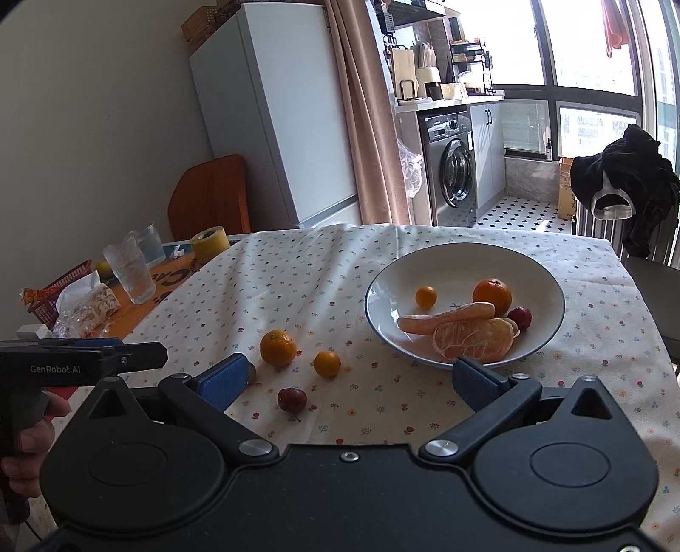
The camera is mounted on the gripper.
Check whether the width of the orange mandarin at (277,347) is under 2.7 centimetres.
No

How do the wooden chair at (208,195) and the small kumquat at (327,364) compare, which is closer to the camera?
The small kumquat

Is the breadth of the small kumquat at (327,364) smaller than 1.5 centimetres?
No

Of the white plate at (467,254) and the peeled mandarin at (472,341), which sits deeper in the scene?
The white plate

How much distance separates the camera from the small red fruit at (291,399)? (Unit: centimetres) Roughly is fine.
25 centimetres

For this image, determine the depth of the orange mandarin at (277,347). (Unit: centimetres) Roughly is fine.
31 centimetres

